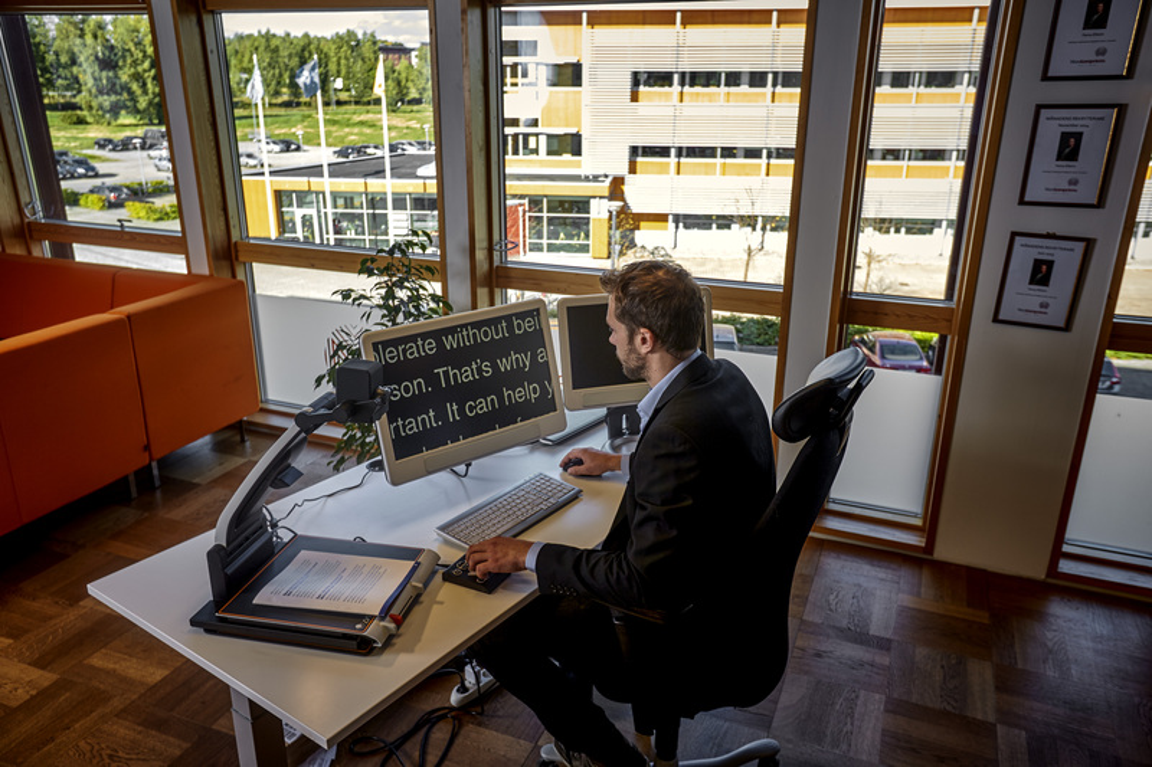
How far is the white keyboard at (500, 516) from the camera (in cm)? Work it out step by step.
Endpoints: (451, 544), (570, 484)
Physical size ≈ 34.3 cm
Apparent size = √((570 − 451)² + (544 − 484)²) = 133 px
Focal length ≈ 800 px
Depth = focal length × physical size ÷ apparent size = 800 × 34.3 ÷ 133 = 206.3 cm
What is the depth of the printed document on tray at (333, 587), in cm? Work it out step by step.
Endpoints: (253, 603), (414, 562)
Physical size ≈ 35.1 cm
Apparent size = √((414 − 253)² + (603 − 562)²) = 166 px
Depth = focal length × physical size ÷ apparent size = 800 × 35.1 ÷ 166 = 169.2 cm
